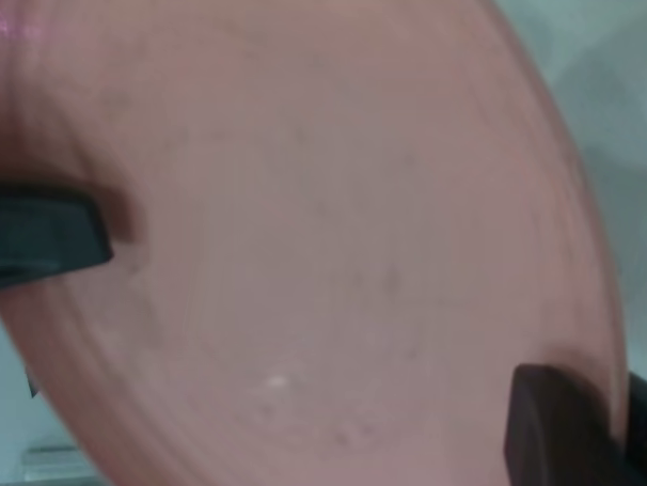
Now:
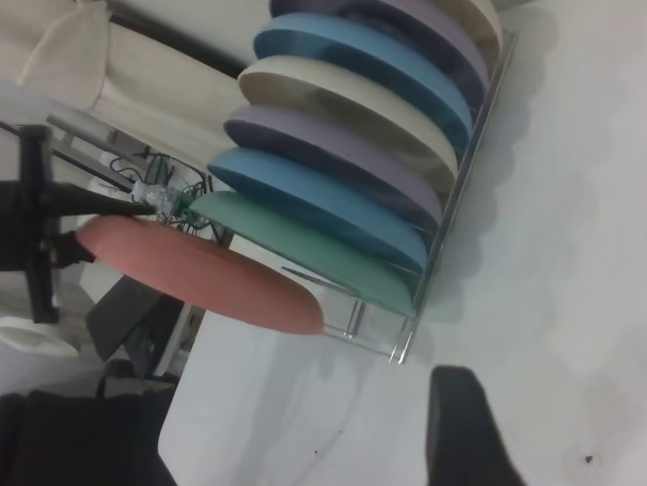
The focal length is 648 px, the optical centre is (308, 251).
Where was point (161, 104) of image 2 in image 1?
out of view
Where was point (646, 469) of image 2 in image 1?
out of view
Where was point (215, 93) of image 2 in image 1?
out of view
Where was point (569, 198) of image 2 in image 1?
out of view
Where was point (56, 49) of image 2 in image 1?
out of view
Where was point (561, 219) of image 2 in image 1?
out of view
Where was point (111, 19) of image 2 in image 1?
out of view
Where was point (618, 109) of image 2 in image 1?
out of view
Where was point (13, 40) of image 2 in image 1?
out of view
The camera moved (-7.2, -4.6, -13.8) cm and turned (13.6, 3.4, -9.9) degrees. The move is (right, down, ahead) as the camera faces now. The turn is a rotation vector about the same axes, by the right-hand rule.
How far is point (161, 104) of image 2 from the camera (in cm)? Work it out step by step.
Match in image 1: out of view, so can't triangulate
Depth ≈ 96.7 cm
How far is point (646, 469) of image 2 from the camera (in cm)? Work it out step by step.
Match in image 1: out of view, so can't triangulate
Depth ≈ 33.4 cm
